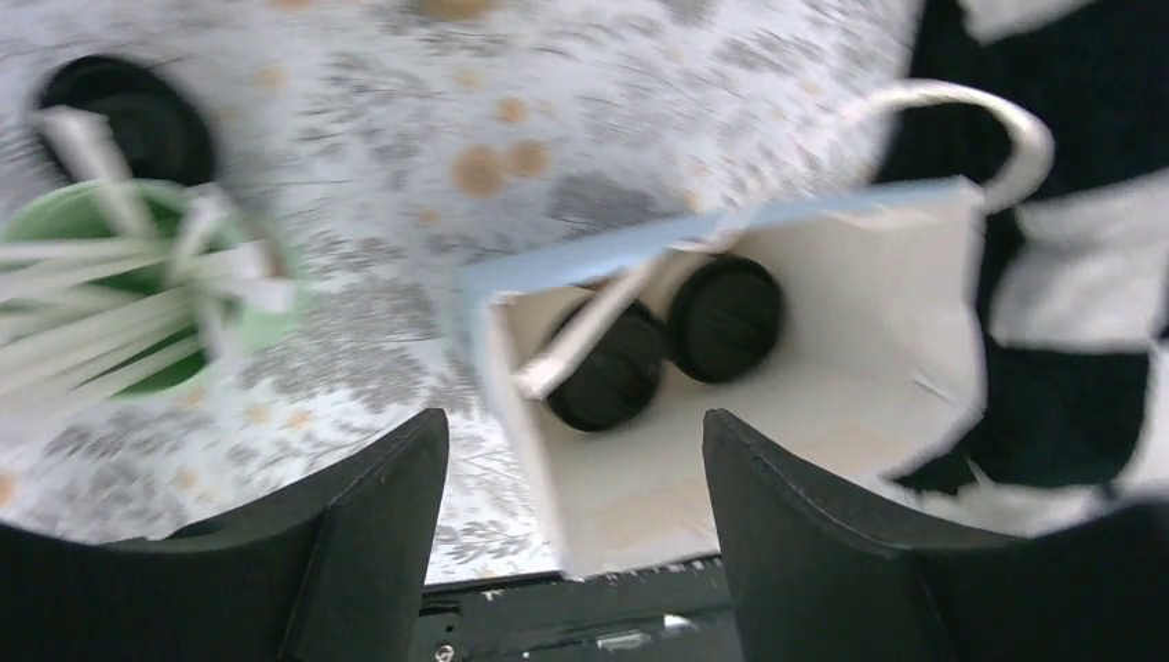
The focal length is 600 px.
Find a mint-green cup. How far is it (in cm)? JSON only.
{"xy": [58, 217], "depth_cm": 27.2}
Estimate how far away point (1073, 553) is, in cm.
4.2
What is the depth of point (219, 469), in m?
0.44
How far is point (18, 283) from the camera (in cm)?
26.6
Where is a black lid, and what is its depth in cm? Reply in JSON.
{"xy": [724, 317], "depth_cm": 38.4}
